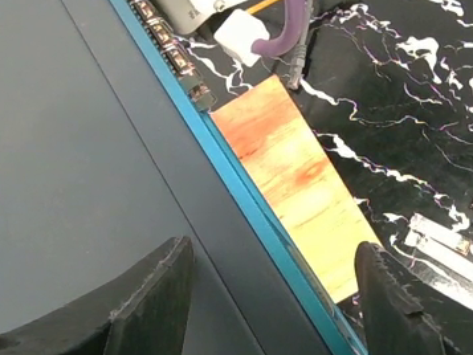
the wooden board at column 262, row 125 distance from lens: 20 inches
the wooden board horizontal side vs hand: Left
